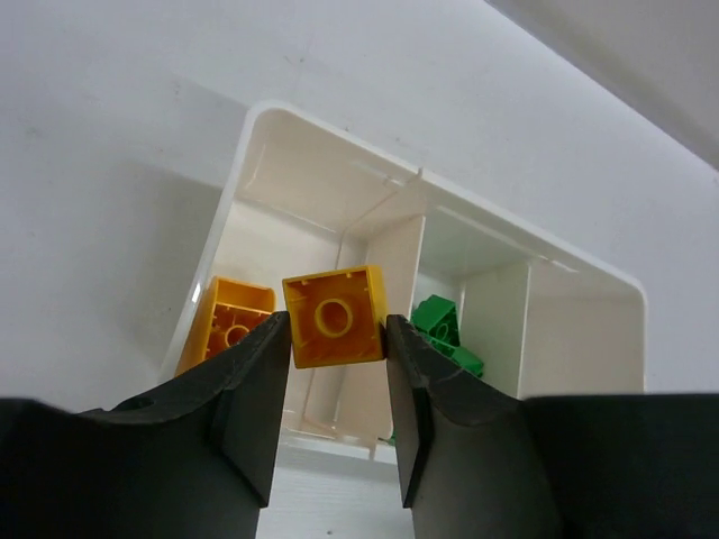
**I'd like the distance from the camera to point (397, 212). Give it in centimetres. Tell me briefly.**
The distance from the camera to point (397, 212) is 26 cm.

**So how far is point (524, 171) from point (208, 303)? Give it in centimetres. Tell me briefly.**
The distance from point (524, 171) to point (208, 303) is 32 cm.

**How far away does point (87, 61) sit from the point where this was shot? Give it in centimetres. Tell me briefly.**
The distance between the lens and point (87, 61) is 25 cm.

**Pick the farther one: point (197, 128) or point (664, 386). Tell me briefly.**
Comparing point (664, 386) and point (197, 128), the more distant object is point (664, 386).

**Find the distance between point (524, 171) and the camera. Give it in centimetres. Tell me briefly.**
Seen from the camera, point (524, 171) lies at a depth of 41 cm.

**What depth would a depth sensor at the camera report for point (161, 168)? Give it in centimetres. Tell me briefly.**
Relative to the camera, point (161, 168) sits at a depth of 25 cm.

